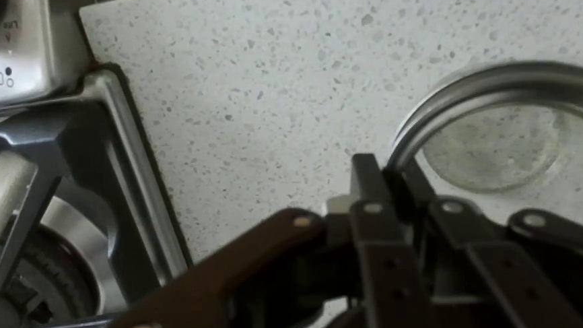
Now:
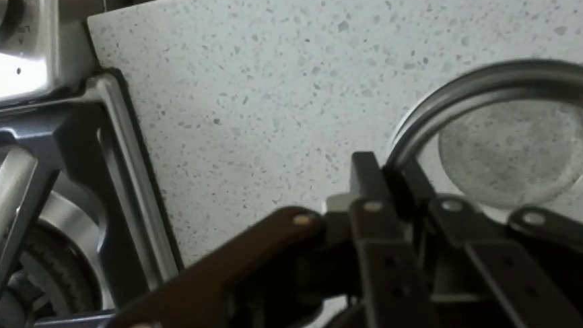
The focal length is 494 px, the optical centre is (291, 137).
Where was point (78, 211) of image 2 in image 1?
[68, 208]
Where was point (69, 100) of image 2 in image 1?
[65, 99]
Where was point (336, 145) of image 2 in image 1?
[356, 140]
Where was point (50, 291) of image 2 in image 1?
[46, 292]
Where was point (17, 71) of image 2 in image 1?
[7, 70]
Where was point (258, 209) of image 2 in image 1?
[272, 203]
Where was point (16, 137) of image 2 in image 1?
[11, 143]
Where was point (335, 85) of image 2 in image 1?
[357, 79]
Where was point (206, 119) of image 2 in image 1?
[216, 115]
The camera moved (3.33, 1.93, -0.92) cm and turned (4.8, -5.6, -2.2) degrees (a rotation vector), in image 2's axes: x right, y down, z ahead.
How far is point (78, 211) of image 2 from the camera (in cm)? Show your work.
In image 1: (68, 208)
Lens distortion: small
Corrected for the turn = (68, 208) rotated by (-4.8, 5.6, 2.2) degrees = (118, 240)
Parallax in x = 118 - 78 = 40 px
Pixels from centre = 118 - 291 = -173 px
Depth = (focal length * move right - pixels from centre * move ahead) / parallax = (494 * 3.33 - (-173) * (-0.92)) / 40 = (1645.02 - 159.16) / 40 = 1485.86 / 40 = 37.1 cm
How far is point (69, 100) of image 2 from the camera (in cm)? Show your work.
In image 1: (65, 99)
Lens distortion: small
Corrected for the turn = (65, 99) rotated by (-4.8, 5.6, 2.2) degrees = (122, 134)
Parallax in x = 122 - 69 = 53 px
Pixels from centre = 122 - 291 = -169 px
Depth = (focal length * move right - pixels from centre * move ahead) / parallax = (494 * 3.33 - (-169) * (-0.92)) / 53 = (1645.02 - 155.48) / 53 = 1489.54 / 53 = 28.1 cm
